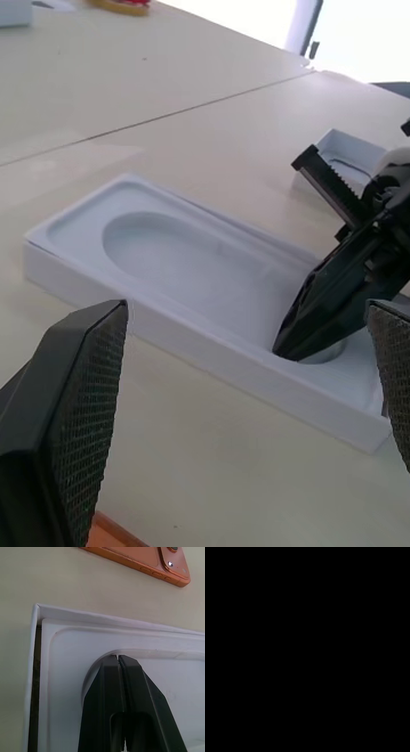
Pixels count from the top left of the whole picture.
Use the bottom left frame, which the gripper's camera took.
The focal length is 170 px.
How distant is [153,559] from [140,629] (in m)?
0.097

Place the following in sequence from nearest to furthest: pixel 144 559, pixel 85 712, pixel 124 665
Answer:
1. pixel 85 712
2. pixel 124 665
3. pixel 144 559

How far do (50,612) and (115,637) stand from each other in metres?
0.042

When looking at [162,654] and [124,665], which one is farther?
[162,654]

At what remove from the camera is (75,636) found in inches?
3.76

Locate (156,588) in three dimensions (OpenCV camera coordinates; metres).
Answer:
(0.057, -0.065, 0.179)

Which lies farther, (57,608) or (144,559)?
(144,559)

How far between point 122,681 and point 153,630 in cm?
7.3

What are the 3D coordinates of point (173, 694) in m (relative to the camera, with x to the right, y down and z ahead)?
(0.048, 0.030, 0.113)

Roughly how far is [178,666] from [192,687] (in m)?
0.019

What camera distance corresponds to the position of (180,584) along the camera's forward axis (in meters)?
0.195

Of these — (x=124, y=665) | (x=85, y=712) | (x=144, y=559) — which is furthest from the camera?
(x=144, y=559)

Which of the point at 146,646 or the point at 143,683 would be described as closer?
the point at 143,683

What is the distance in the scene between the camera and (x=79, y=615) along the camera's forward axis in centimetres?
10.4

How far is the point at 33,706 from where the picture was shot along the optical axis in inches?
3.03

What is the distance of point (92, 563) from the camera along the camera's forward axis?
148 mm

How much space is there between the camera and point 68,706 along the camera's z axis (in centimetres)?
7.9

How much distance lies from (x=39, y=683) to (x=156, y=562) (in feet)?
0.557

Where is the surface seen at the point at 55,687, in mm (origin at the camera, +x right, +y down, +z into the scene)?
(-22, 18, 80)

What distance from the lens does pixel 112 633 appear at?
0.355ft

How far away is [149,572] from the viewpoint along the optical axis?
17.7 centimetres

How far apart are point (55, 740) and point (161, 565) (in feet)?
0.619

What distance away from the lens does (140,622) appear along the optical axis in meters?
0.126
